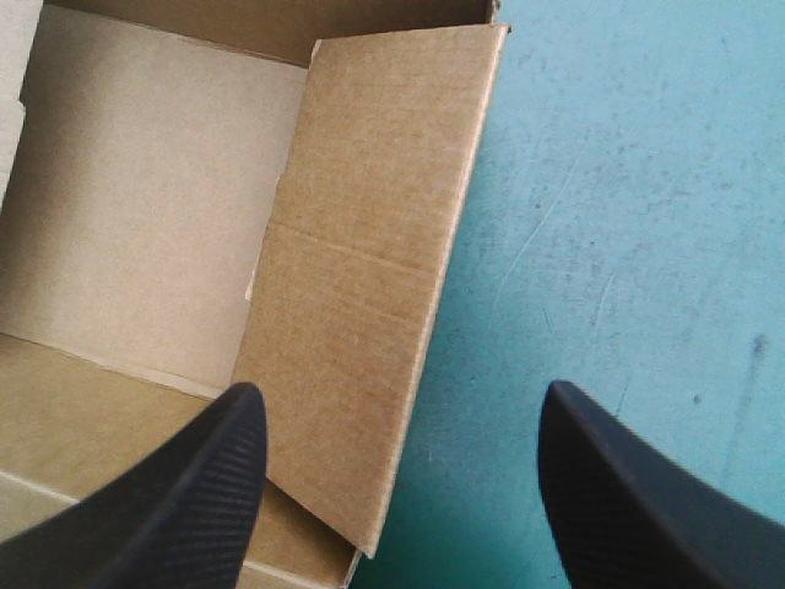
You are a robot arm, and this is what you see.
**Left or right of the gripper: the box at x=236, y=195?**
left

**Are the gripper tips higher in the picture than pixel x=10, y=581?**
yes

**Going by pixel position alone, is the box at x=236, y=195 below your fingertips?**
no

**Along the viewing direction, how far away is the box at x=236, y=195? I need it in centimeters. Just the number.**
31.5

